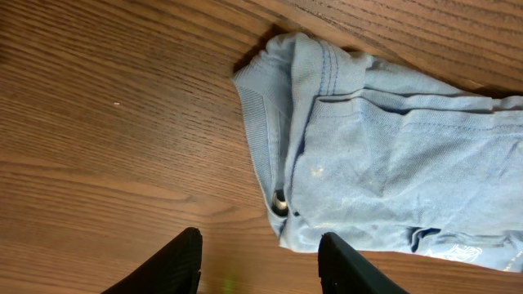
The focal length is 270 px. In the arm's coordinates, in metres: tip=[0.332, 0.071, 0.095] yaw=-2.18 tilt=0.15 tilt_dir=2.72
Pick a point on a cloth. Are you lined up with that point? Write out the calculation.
Cloth: at (387, 149)
Spot straight below the gripper: (257, 110)
Error right in the picture ~ 0.087 m
Error up in the picture ~ -0.018 m
Picture right, in the arm's axes = (cos(yaw), sin(yaw)) = (cos(-2.18), sin(-2.18)) = (-0.572, -0.820)
Picture up, in the arm's axes = (-sin(yaw), cos(yaw)) = (0.820, -0.572)
Move = error right * picture right + error up * picture up = 0.087 * (-0.572, -0.820) + (-0.018) * (0.820, -0.572) = (-0.065, -0.061) m
Goal = tip + move = (0.332, 0.071) + (-0.065, -0.061) = (0.267, 0.010) m
Length of the move = sqrt((-0.065)**2 + (-0.061)**2) = 0.089 m
Lined up (within 0.02 m)? 0.089 >= 0.02, so no
